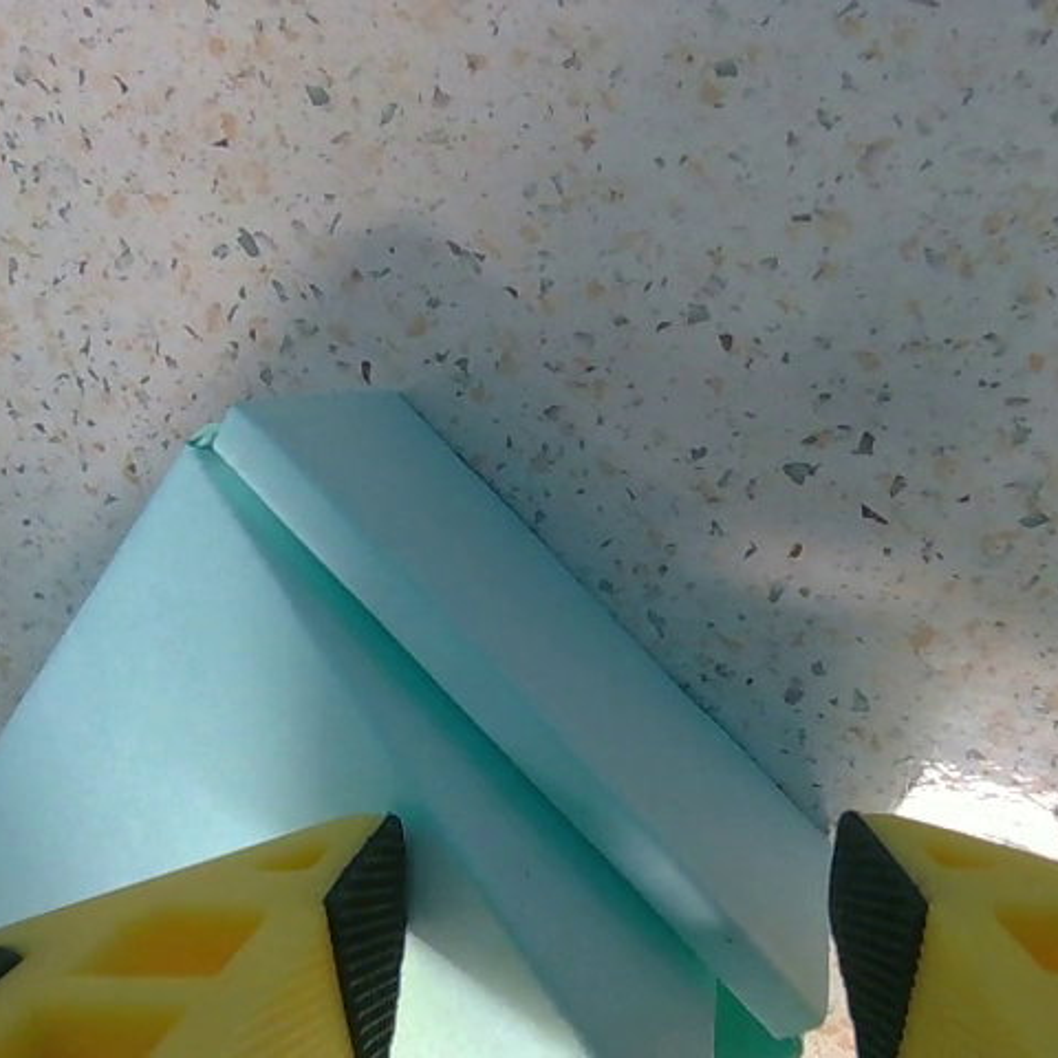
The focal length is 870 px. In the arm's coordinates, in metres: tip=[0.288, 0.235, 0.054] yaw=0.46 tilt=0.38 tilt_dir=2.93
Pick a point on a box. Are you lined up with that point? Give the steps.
Box: pixel (521, 684)
Spot straight below the gripper: (657, 795)
Error right in the picture ≈ -0.015 m
Error up in the picture ≈ 0.014 m
Picture right, in the arm's axes = (cos(yaw), sin(yaw)) = (cos(0.46), sin(0.46)) = (0.896, 0.444)
Picture up, in the arm's axes = (-sin(yaw), cos(yaw)) = (-0.444, 0.896)
Move = error right × picture right + error up × picture up = -0.015 × (0.896, 0.444) + 0.014 × (-0.444, 0.896) = (-0.020, 0.006) m
Goal = tip + move = (0.288, 0.235) + (-0.020, 0.006) = (0.268, 0.241) m
Distance to move = √((-0.020)² + 0.006²) = 0.021 m
Lined up (within 0.02 m)? 0.021 ≥ 0.02, so no
